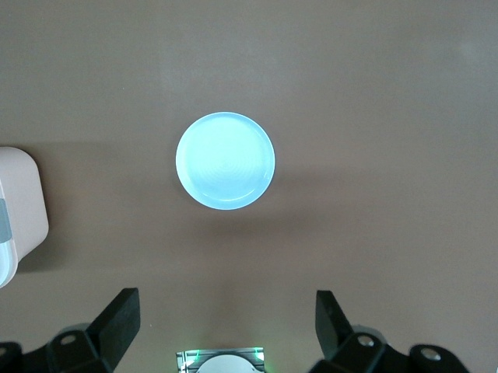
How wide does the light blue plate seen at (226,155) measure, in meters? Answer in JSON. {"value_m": 0.184}
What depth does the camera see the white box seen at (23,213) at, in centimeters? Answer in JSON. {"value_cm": 49.8}
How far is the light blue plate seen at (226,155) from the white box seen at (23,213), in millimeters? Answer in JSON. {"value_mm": 357}
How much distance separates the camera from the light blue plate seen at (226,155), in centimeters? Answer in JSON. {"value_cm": 57.9}
